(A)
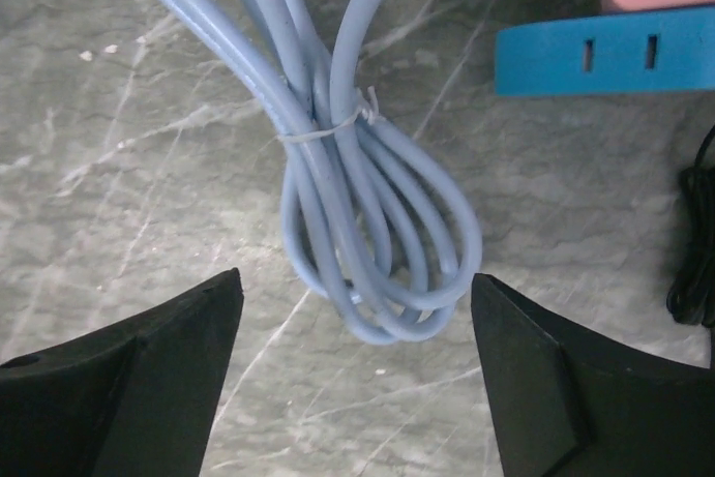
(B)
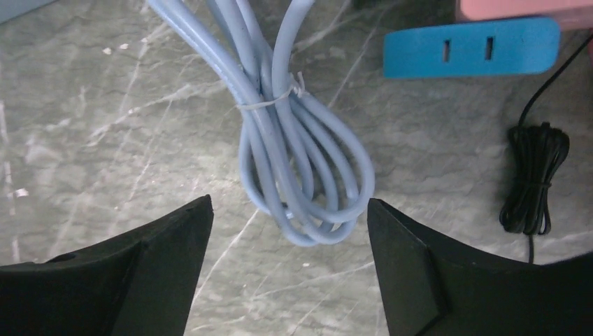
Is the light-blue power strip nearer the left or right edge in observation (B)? right
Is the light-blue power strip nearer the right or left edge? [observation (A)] right
